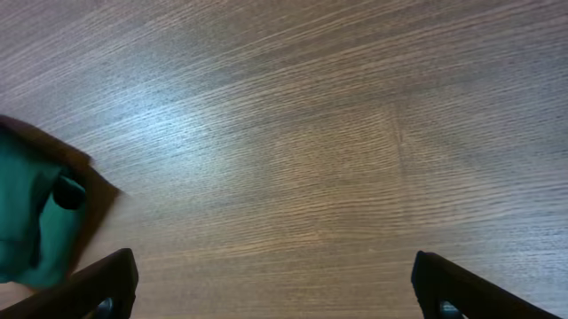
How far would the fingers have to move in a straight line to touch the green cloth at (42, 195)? About 31.2 centimeters
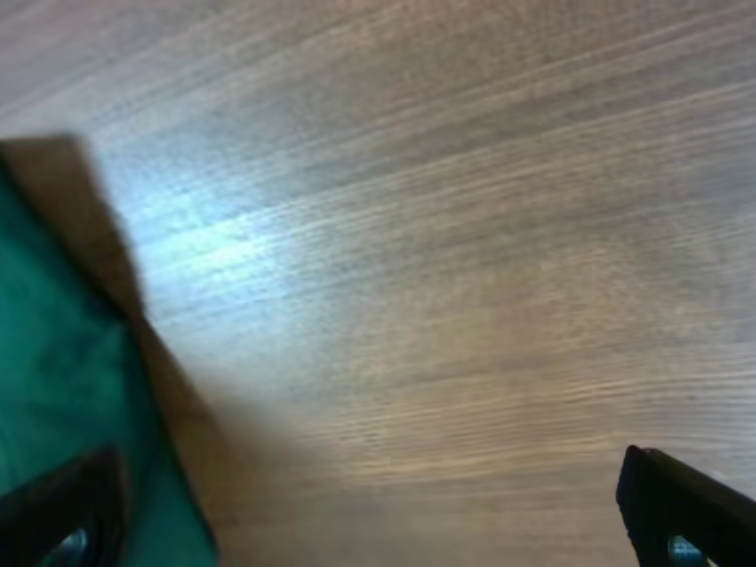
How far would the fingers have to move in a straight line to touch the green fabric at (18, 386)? About 27.9 centimeters
